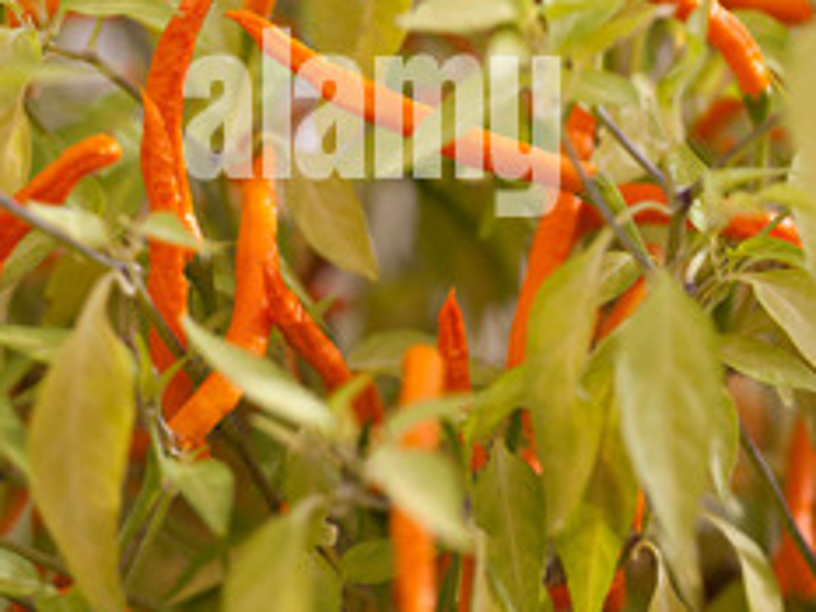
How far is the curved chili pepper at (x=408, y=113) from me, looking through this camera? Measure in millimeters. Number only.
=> 505
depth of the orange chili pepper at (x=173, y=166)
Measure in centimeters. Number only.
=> 51.5
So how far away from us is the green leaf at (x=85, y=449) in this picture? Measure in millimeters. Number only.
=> 465
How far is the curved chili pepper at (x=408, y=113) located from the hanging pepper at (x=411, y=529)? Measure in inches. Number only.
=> 3.5
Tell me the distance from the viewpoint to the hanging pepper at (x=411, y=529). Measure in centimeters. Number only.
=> 44.8
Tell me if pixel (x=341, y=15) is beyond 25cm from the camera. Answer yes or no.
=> Yes.
